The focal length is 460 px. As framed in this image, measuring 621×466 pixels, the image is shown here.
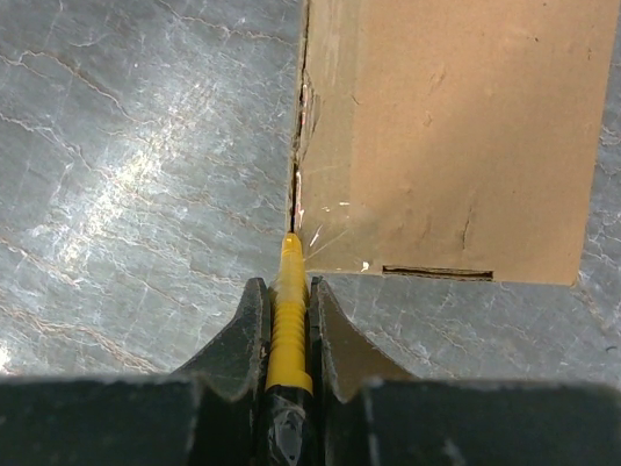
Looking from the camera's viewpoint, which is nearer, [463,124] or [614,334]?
[463,124]

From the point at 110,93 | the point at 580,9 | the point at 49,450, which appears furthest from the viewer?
the point at 110,93

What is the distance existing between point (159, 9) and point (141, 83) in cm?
3.5

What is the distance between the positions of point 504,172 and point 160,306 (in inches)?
6.98

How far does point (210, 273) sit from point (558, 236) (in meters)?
0.166

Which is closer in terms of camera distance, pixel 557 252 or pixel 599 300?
pixel 557 252

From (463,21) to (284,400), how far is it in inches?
6.78

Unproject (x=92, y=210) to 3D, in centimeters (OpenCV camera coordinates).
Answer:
(-10.9, -1.1, 22.3)

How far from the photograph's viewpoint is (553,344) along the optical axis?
0.803ft

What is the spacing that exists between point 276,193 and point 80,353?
0.134 meters

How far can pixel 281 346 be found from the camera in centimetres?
9.9

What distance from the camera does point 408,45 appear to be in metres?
0.191

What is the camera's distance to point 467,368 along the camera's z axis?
245 millimetres

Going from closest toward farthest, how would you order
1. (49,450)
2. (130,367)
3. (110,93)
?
1. (49,450)
2. (110,93)
3. (130,367)

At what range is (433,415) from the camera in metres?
0.033

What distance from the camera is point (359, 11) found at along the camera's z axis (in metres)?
0.195

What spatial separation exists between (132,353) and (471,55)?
0.216 metres

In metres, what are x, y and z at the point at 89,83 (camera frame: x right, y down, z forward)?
(-0.106, -0.072, 0.214)

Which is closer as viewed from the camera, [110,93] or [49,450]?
[49,450]

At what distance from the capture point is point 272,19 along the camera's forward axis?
21.4 centimetres

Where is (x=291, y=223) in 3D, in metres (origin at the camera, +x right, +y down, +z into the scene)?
(-0.009, -0.005, 0.227)

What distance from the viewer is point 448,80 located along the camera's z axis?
0.630 ft

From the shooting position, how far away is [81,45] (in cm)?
21.2
